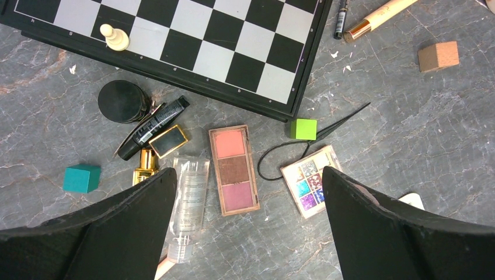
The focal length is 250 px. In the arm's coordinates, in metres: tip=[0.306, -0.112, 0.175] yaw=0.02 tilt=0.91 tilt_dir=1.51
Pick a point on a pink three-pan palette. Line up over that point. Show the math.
Pink three-pan palette: at (233, 169)
Going straight down, the gripper lands at: (235, 158)
Error right in the image ≈ -0.001 m
Error up in the image ≈ -0.013 m
Image right, in the arm's axes = (cos(yaw), sin(yaw)) = (cos(0.02), sin(0.02)) = (1.000, 0.020)
Image up, in the arm's axes = (-sin(yaw), cos(yaw)) = (-0.020, 1.000)
Move = error right × image right + error up × image up = -0.001 × (1.000, 0.020) + (-0.013) × (-0.020, 1.000) = (-0.001, -0.013) m
New position = tip + move = (0.306, -0.112) + (-0.001, -0.013) = (0.305, -0.125) m
Distance to move = √((-0.001)² + (-0.013)²) = 0.013 m
Lined up before moving (within 0.02 m)? 0.013 < 0.02, so yes
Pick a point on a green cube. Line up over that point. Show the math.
Green cube: at (303, 129)
Going straight down, the gripper lands at: (235, 158)
Error right in the image ≈ 0.080 m
Error up in the image ≈ 0.034 m
Image right, in the arm's axes = (cos(yaw), sin(yaw)) = (cos(0.02), sin(0.02)) = (1.000, 0.020)
Image up, in the arm's axes = (-sin(yaw), cos(yaw)) = (-0.020, 1.000)
Move = error right × image right + error up × image up = 0.080 × (1.000, 0.020) + 0.034 × (-0.020, 1.000) = (0.079, 0.036) m
New position = tip + move = (0.306, -0.112) + (0.079, 0.036) = (0.385, -0.076) m
Distance to move = √(0.079² + 0.036²) = 0.087 m
Lined up before moving (within 0.02 m)? 0.087 ≥ 0.02, so no
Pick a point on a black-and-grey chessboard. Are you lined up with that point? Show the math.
Black-and-grey chessboard: at (192, 41)
Going straight down, the gripper lands at: (235, 158)
Error right in the image ≈ -0.046 m
Error up in the image ≈ 0.126 m
Image right, in the arm's axes = (cos(yaw), sin(yaw)) = (cos(0.02), sin(0.02)) = (1.000, 0.020)
Image up, in the arm's axes = (-sin(yaw), cos(yaw)) = (-0.020, 1.000)
Move = error right × image right + error up × image up = -0.046 × (1.000, 0.020) + 0.126 × (-0.020, 1.000) = (-0.049, 0.125) m
New position = tip + move = (0.306, -0.112) + (-0.049, 0.125) = (0.257, 0.013) m
Distance to move = √((-0.049)² + 0.125²) = 0.134 m
Lined up (within 0.02 m)? 0.134 ≥ 0.02, so no
